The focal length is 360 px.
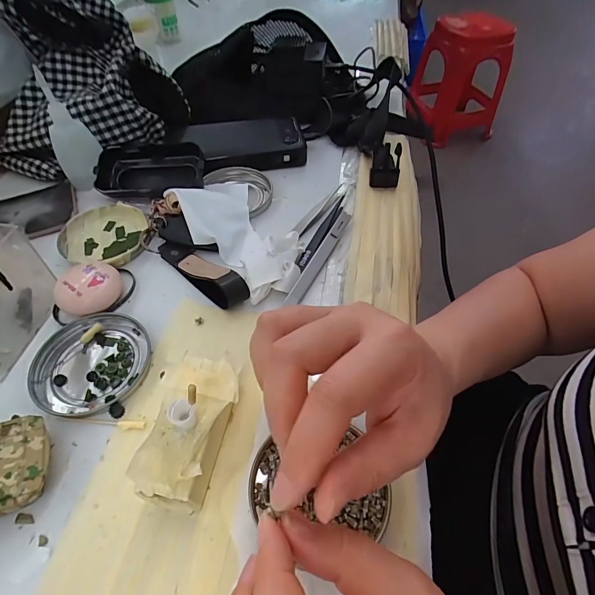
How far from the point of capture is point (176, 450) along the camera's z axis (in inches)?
7.68

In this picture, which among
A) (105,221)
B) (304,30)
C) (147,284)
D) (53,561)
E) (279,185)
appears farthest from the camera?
(304,30)

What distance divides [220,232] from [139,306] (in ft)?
0.310

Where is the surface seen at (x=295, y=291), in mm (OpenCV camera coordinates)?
(-1, -5, 295)

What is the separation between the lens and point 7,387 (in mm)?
253

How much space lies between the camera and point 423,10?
216.9 centimetres

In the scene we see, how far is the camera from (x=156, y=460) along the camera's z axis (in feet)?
0.624

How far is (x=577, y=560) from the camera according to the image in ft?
0.626

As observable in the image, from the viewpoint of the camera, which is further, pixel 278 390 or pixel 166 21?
pixel 166 21

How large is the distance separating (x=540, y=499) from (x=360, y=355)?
0.205 metres

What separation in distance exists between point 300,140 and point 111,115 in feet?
0.647

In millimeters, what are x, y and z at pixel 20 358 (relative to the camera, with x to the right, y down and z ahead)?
(-206, 45, 266)

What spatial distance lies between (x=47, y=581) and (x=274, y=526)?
15.0 cm

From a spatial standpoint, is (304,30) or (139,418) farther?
(304,30)

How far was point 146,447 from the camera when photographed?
19.4 centimetres

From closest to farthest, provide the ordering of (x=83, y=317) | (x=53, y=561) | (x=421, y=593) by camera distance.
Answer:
(x=421, y=593) < (x=53, y=561) < (x=83, y=317)

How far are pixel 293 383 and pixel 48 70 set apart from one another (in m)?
0.446

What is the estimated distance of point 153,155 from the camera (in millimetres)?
371

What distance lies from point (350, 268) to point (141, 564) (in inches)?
9.65

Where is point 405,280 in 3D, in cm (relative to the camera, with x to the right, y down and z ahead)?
(9.4, -1.4, 31.1)

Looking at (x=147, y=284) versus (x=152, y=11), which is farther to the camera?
(x=152, y=11)

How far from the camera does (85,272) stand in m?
0.283

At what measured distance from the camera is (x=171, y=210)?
1.077 ft
